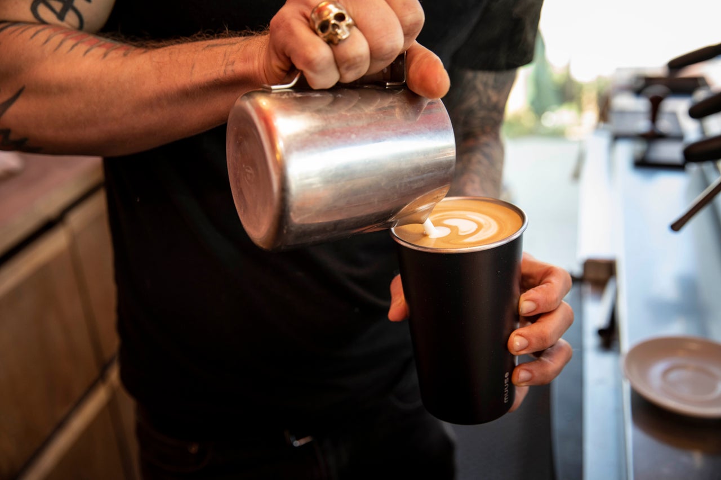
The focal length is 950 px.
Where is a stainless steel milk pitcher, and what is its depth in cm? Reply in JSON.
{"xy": [337, 161], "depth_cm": 53.9}
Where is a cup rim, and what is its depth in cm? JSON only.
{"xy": [474, 247], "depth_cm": 58.3}
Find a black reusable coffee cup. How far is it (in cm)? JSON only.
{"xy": [465, 324], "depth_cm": 60.7}
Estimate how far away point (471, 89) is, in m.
0.887
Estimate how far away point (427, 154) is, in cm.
57.8
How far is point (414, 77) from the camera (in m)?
0.574
